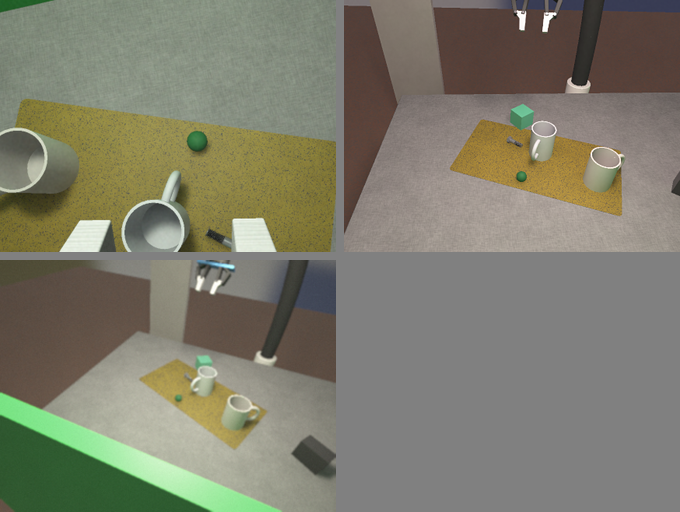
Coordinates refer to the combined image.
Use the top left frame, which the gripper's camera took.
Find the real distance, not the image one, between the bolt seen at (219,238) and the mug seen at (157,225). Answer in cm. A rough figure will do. Around 8 cm, point to point.
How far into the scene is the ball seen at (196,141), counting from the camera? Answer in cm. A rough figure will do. Somewhere near 43 cm.
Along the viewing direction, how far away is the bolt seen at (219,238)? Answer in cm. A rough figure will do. Close to 41 cm.
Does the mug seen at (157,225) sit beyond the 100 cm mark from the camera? No.
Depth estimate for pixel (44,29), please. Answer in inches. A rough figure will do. Around 20 in.
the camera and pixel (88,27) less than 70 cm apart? Yes.
